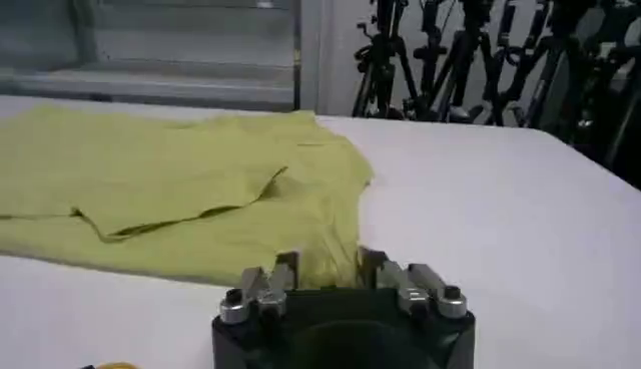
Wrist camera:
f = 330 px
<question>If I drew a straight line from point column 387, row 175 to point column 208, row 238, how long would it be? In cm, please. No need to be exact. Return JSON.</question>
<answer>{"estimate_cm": 20}</answer>
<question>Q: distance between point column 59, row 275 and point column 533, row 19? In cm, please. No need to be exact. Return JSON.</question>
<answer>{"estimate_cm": 145}</answer>
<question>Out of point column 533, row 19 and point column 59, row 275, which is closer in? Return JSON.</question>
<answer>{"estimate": "point column 59, row 275"}</answer>
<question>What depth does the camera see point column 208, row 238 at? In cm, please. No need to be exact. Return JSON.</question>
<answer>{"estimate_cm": 25}</answer>
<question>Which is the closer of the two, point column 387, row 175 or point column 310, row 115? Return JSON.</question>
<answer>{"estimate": "point column 387, row 175"}</answer>
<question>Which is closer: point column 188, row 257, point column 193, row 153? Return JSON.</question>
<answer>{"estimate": "point column 188, row 257"}</answer>
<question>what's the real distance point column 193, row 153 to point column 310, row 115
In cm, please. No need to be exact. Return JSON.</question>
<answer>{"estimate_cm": 21}</answer>
